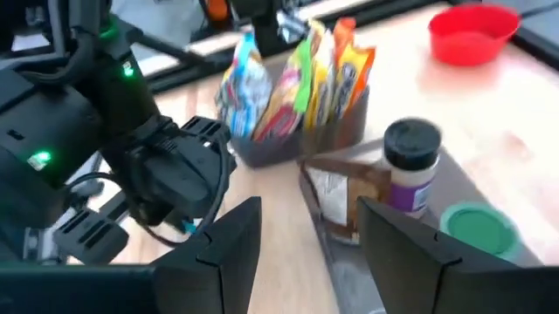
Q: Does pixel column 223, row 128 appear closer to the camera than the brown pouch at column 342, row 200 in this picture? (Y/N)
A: N
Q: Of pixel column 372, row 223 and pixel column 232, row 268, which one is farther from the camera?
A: Pixel column 372, row 223
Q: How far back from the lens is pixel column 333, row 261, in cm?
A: 30.1 centimeters
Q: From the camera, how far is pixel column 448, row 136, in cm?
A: 36.6 centimeters
